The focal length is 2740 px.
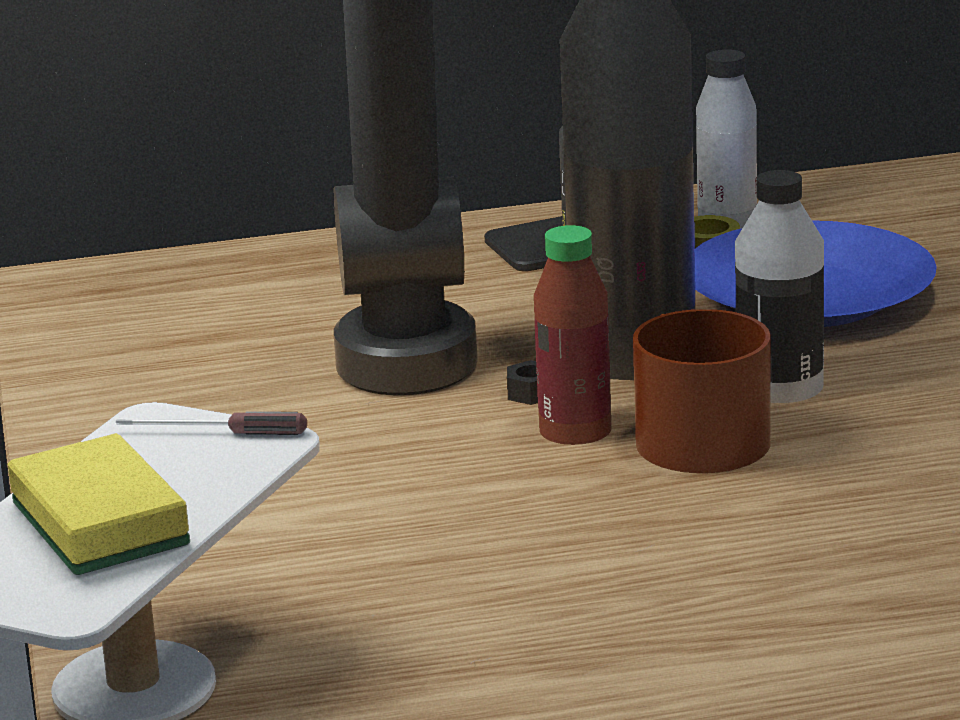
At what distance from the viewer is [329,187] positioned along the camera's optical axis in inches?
95.71

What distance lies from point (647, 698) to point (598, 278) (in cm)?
35.8

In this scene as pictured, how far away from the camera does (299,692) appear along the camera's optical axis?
1537mm

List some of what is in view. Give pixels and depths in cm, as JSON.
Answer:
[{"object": "screwdriver", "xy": [242, 422], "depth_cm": 157.2}, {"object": "bottle", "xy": [726, 140], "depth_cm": 210.5}]

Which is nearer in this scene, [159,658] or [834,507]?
[159,658]

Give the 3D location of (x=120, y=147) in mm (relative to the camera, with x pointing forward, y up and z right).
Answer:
(2377, 184, -312)

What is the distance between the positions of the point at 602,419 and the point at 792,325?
0.469ft

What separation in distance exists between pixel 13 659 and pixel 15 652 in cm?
1.6

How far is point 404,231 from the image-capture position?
1.853 meters

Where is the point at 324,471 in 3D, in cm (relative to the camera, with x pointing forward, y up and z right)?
(178.9, -7.3, -10.1)

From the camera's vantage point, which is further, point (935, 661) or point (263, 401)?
point (263, 401)

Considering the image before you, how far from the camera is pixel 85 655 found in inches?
61.83

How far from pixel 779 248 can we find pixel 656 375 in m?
0.134

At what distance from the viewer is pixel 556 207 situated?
7.224 ft

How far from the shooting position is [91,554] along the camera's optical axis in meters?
1.432

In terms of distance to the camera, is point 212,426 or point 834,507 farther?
point 834,507

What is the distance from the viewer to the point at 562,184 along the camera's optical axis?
79.70 inches

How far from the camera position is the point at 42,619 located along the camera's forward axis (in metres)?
1.393
